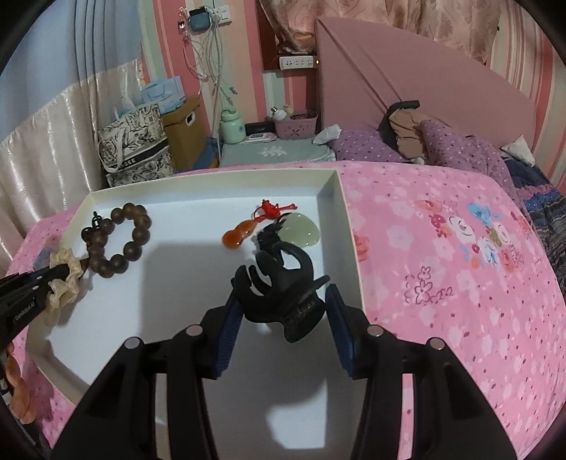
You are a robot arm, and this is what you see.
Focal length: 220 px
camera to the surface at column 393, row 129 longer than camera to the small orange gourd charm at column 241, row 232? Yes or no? Yes
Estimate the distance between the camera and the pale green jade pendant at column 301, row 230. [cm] 17.8 cm
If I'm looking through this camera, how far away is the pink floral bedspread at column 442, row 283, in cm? 13.8 cm
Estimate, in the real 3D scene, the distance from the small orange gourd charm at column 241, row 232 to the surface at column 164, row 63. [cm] 103.1 cm
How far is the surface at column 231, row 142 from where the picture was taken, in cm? 92.9 cm
